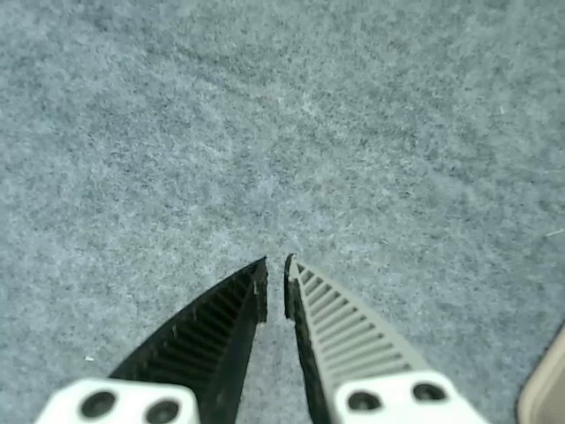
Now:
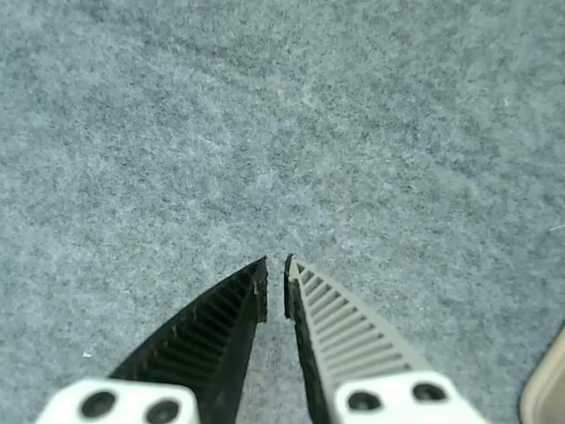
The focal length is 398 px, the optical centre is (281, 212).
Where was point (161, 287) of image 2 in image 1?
[163, 291]
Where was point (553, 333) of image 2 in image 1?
[549, 337]
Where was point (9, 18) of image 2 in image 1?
[14, 27]
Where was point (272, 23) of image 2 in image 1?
[272, 32]
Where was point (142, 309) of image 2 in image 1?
[144, 313]
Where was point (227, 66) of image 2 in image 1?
[228, 75]
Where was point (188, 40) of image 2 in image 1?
[190, 49]
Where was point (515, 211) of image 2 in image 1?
[511, 217]
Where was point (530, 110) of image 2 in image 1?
[525, 118]
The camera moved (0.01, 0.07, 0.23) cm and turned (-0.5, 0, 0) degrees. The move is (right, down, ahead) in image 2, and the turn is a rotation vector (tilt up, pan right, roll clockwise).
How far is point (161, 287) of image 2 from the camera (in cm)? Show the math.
Match in image 1: (163, 291)
Lens distortion: small
Without the rotation = (163, 291) rotated by (0.5, 0, 0) degrees = (163, 287)
Disparity in x = 163 - 161 = 2 px, too small to triangulate
Depth by eye: about 14.6 cm
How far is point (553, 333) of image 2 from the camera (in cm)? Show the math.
Match in image 1: (549, 337)
Lens distortion: small
Without the rotation = (549, 337) rotated by (0.5, 0, 0) degrees = (548, 333)
Disparity in x = 548 - 553 = -5 px, too small to triangulate
Depth by eye: about 14.2 cm
